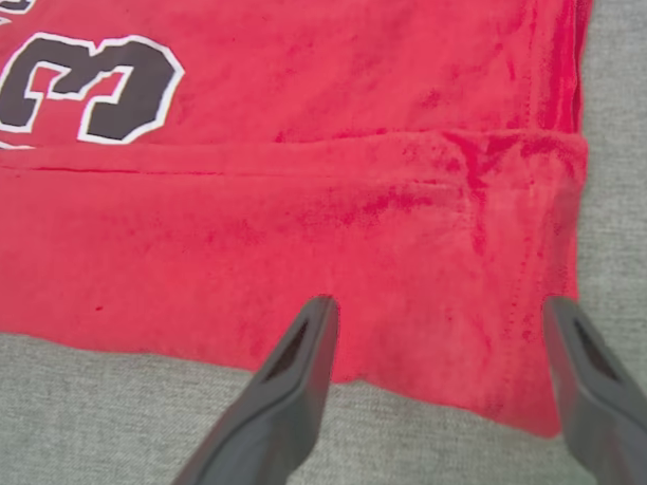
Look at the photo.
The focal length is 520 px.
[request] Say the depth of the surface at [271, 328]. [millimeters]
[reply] 160 mm
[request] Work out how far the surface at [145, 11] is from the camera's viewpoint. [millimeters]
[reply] 225 mm
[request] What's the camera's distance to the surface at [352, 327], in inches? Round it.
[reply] 6 in
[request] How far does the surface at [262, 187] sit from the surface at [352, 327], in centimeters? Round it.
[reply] 5 cm
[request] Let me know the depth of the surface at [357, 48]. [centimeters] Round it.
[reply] 18 cm
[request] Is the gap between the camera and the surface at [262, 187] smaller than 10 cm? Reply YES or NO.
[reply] NO
